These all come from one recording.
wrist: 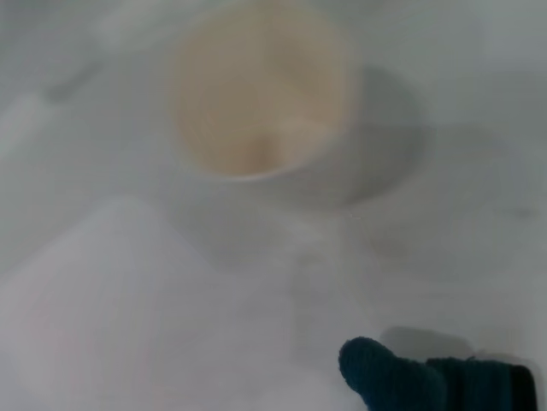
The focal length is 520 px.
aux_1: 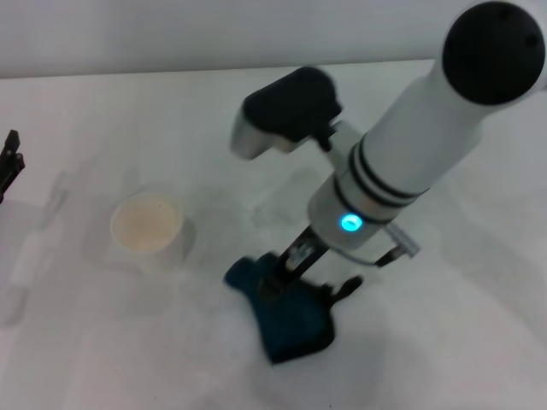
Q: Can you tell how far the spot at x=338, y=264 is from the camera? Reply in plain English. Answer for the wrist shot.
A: Its depth is about 0.253 meters.
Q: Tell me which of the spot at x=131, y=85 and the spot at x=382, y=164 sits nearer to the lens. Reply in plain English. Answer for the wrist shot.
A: It looks like the spot at x=382, y=164 is nearer.
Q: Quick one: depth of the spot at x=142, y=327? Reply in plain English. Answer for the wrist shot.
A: Maybe 0.275 meters.
